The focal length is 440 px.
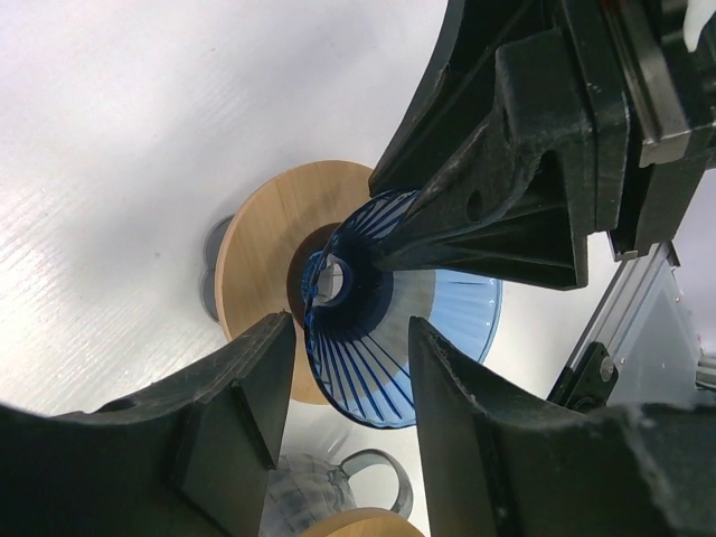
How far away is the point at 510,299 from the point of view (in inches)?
16.87

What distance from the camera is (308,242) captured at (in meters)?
0.20

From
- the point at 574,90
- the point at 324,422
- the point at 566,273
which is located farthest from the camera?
the point at 324,422

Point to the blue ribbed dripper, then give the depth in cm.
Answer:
(358,380), 18.8 cm

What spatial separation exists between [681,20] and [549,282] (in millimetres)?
90

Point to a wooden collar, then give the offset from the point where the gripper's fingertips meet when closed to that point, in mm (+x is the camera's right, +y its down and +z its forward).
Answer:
(263, 246), offset (-39, -28, 42)

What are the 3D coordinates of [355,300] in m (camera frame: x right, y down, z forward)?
(-0.004, 0.015, 0.232)

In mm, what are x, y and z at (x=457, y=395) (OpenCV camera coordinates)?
(17, 22, 80)

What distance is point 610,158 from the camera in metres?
0.08

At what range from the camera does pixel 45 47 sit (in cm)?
22.2

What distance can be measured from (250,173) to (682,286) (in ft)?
2.14

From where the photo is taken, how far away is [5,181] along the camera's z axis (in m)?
0.21

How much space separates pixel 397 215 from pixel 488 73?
0.218 ft

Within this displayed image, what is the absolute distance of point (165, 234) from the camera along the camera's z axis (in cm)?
25.7

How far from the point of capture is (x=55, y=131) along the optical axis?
226 mm

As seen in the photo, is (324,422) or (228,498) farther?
(324,422)

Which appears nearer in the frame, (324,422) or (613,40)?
(613,40)

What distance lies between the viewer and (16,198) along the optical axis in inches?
8.59

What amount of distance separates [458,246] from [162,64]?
0.693ft
